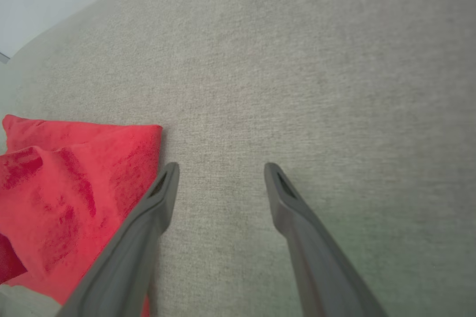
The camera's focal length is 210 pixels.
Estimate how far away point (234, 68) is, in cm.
16.5
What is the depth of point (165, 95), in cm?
18.5
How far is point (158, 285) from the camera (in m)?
0.145
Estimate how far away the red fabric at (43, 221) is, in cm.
18.7
